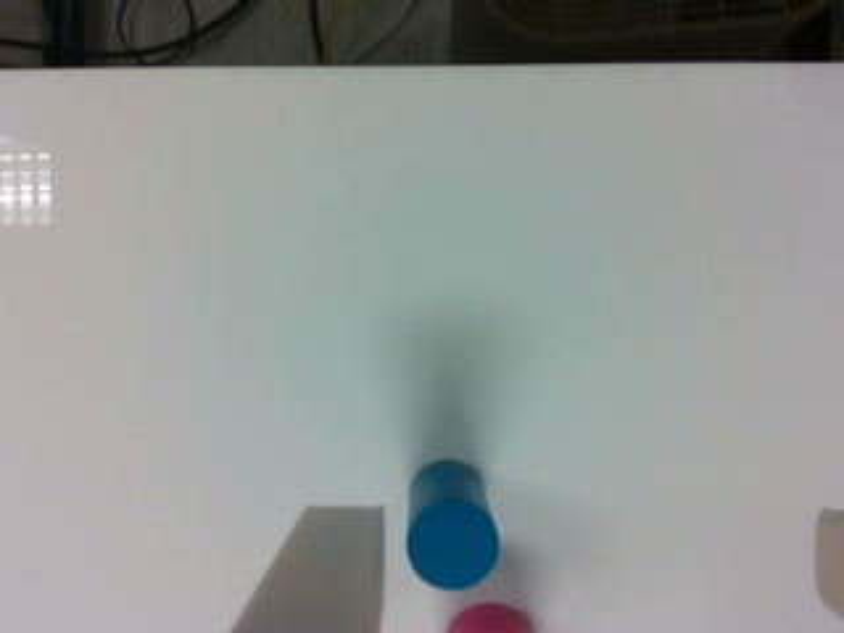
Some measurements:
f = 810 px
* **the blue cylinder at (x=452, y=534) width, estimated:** 26 millimeters
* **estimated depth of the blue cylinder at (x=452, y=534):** 247 millimeters
